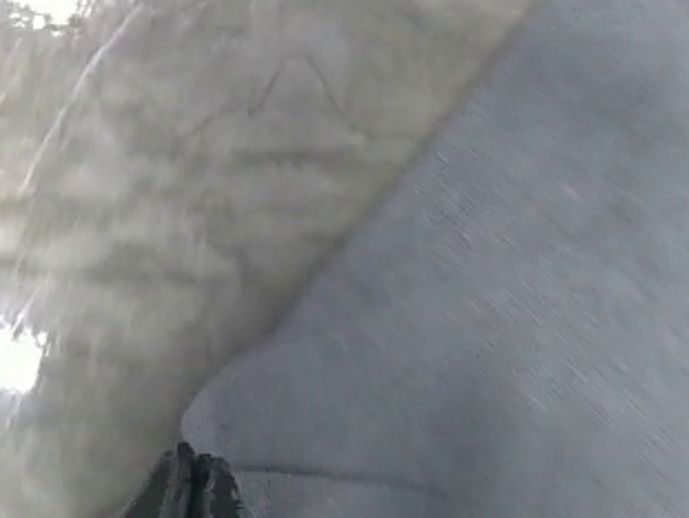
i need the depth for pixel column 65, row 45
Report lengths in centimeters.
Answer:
About 13.8 cm from the camera.
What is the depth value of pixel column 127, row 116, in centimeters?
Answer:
Estimated at 14.3 cm.
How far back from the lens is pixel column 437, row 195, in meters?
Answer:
0.156 m, roughly.
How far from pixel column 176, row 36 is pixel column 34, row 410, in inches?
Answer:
I'd say 2.7 in.
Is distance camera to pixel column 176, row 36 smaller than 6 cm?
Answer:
No.
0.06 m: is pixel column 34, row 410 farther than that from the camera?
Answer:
Yes.
